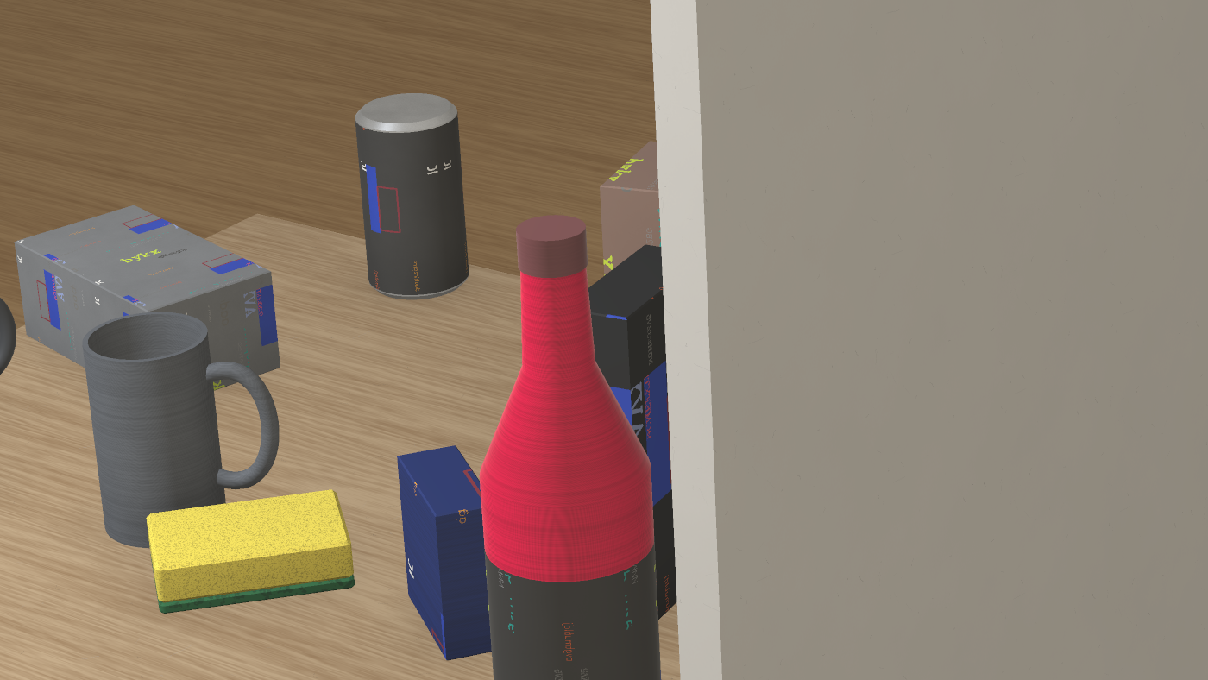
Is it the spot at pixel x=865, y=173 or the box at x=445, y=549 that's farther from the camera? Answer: The box at x=445, y=549
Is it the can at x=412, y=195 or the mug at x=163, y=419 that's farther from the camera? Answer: The can
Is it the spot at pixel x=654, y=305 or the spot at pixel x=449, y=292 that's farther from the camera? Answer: The spot at pixel x=449, y=292
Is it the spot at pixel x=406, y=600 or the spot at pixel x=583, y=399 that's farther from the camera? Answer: The spot at pixel x=406, y=600
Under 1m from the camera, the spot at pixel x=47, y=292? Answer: No
